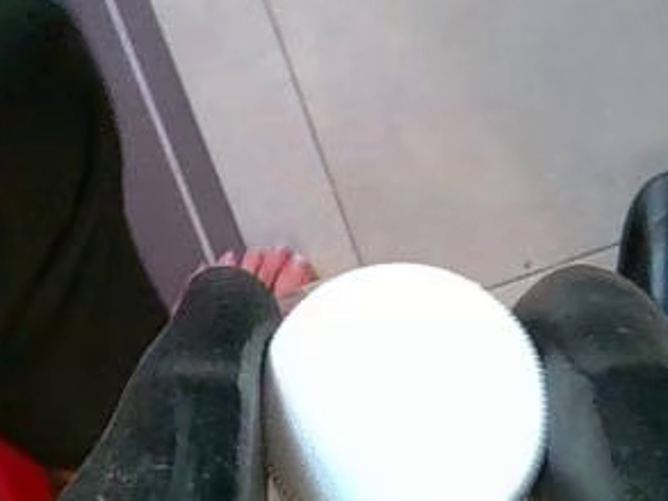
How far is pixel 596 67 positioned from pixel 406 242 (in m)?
0.174

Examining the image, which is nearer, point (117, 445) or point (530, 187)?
point (117, 445)

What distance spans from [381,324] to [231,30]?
629mm

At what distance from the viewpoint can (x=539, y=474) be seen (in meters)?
0.083

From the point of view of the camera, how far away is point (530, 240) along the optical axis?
642 millimetres

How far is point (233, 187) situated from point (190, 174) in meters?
0.033

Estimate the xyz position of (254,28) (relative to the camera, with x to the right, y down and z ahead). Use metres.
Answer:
(-0.058, -0.162, 0.685)

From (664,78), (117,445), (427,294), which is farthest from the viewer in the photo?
(664,78)

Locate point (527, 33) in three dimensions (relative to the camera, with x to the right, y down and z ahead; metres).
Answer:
(0.133, -0.149, 0.643)

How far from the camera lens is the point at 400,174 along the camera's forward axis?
2.180 ft

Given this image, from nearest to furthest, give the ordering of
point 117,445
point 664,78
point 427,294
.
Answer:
point 117,445 → point 427,294 → point 664,78

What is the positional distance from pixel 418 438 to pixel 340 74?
24.01 inches

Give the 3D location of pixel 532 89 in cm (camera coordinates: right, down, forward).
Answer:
(13.6, -11.0, 64.4)

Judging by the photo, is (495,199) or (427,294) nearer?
(427,294)

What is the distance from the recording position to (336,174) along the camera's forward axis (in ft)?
2.206

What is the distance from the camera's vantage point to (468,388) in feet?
0.271

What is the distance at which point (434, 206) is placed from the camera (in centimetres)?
65.8

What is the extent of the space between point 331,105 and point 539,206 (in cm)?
16.4

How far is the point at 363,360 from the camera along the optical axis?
0.085 meters

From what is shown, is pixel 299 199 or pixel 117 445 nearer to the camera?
pixel 117 445

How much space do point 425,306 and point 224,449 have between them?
1.12 inches

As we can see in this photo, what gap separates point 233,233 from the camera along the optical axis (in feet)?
2.255

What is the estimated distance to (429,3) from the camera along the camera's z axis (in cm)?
65.7
